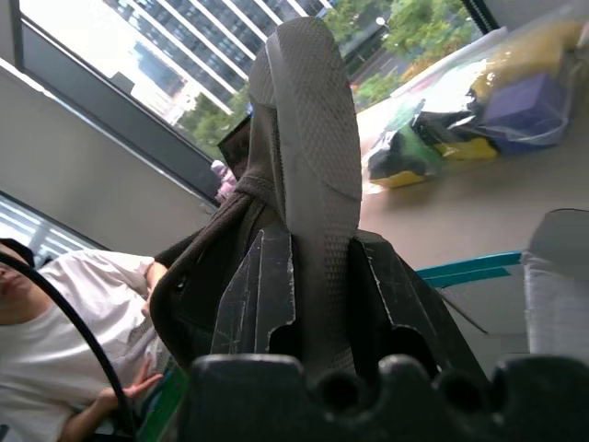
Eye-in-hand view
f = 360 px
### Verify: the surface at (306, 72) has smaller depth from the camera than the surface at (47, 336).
yes

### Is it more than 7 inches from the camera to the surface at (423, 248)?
yes

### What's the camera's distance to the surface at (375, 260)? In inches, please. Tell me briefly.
2.9 inches or so.

